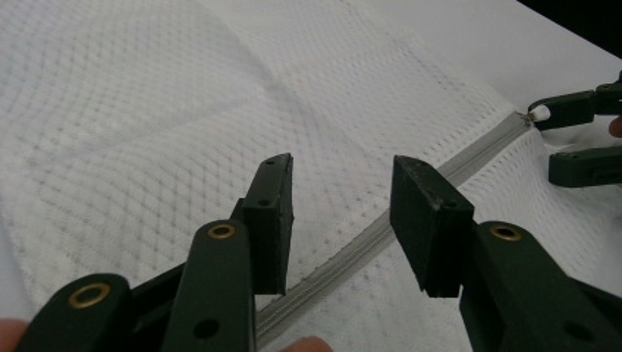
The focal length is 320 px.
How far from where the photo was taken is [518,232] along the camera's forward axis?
0.070m

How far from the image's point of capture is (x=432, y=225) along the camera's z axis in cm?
7.7

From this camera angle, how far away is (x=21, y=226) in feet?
0.440

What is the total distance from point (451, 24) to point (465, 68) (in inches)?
3.04

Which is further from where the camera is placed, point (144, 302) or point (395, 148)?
point (395, 148)

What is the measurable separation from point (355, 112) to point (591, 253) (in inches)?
6.58

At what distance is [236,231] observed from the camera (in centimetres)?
7.3

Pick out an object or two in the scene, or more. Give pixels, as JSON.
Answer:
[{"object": "zipper", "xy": [367, 238]}]

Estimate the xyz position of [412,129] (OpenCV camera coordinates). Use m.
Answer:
(0.070, -0.032, 0.220)

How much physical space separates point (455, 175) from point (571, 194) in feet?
0.290

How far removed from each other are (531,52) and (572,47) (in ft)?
0.243

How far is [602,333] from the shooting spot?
4.7cm

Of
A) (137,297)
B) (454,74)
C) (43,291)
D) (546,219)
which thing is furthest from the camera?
(454,74)

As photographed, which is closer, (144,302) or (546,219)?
(144,302)

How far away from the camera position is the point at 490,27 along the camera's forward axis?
0.347 meters

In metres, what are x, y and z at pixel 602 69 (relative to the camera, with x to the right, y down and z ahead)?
(0.314, -0.115, 0.341)

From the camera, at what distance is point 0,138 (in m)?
0.154

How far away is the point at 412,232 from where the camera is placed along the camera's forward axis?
8.8 cm
